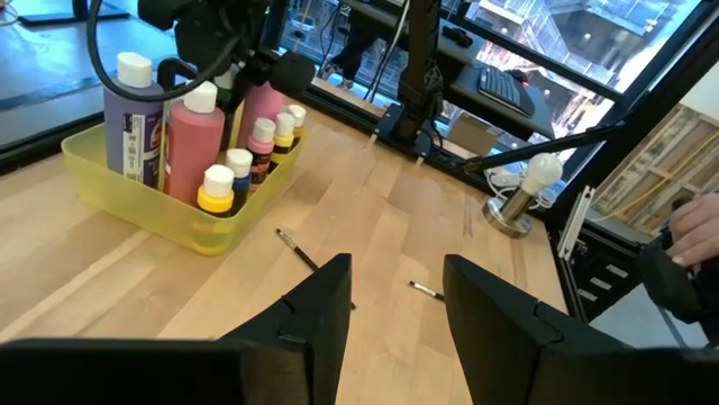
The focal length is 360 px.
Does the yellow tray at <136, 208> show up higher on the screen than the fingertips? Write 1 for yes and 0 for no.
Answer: 1
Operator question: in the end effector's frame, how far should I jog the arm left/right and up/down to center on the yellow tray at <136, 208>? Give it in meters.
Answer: left by 0.242 meters, down by 0.073 meters
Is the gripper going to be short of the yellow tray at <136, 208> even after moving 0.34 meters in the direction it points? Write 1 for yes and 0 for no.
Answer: 0
